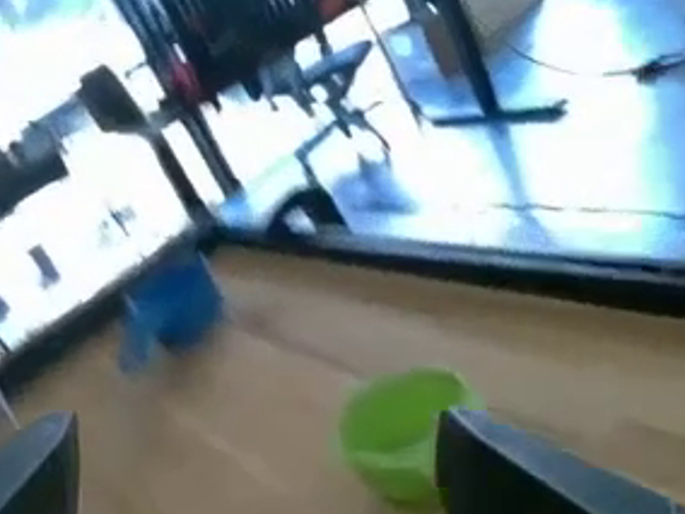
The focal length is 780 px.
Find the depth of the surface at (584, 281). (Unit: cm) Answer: 44.6
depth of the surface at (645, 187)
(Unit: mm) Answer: 2564
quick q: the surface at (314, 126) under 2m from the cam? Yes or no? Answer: no
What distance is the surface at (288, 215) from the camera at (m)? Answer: 0.738
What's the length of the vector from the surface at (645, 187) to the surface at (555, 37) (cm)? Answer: 186.5
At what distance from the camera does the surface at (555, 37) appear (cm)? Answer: 420.4
